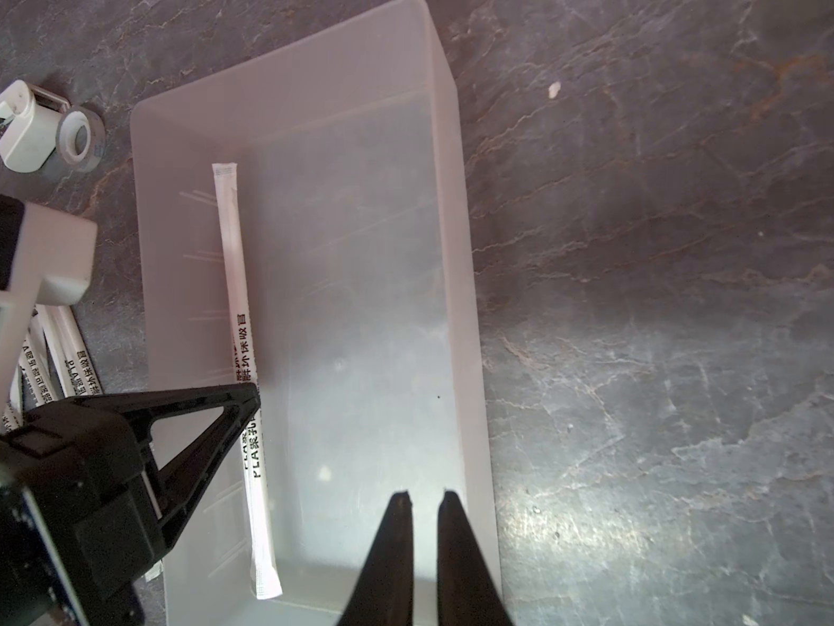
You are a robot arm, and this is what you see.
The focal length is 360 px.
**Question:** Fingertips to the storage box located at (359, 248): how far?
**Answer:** Something like 15.1 centimeters.

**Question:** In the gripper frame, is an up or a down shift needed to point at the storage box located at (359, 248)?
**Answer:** You'd move up.

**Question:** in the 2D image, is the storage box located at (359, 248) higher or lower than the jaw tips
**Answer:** In the 2D image, the storage box located at (359, 248) appears higher than the jaw tips.

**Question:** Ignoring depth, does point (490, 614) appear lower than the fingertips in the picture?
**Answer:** Yes.

